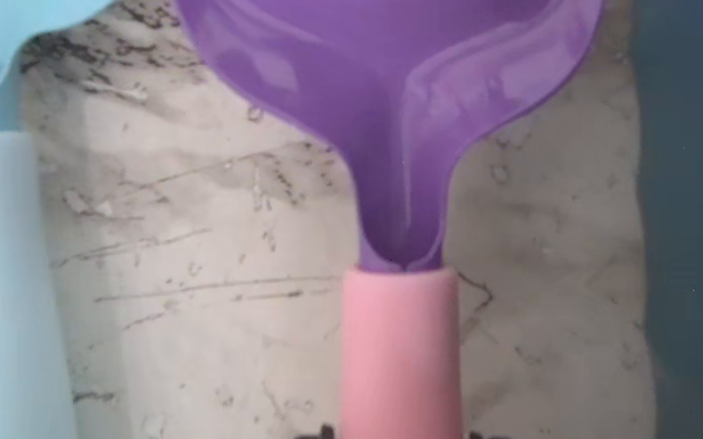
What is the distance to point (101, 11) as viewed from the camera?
11.2cm

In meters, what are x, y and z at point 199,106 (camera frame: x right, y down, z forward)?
(-0.030, -0.022, 0.120)

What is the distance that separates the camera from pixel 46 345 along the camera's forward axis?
115 millimetres

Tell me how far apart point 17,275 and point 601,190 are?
108 mm

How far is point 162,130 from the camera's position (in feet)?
0.396

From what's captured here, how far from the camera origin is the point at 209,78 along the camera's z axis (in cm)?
11.9

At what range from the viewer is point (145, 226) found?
12.3 centimetres

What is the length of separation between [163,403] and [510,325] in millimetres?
69

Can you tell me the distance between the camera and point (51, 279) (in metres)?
0.117

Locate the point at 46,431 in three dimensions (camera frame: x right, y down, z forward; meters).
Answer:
(-0.052, 0.033, 0.115)

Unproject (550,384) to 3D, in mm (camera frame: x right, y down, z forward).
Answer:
(39, 29, 121)

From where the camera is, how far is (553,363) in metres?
0.120

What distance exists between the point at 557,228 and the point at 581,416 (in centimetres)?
3.4

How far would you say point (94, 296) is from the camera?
12.5 cm

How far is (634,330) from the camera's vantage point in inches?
4.66

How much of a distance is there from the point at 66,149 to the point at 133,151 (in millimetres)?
13

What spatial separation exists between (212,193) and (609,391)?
86 mm
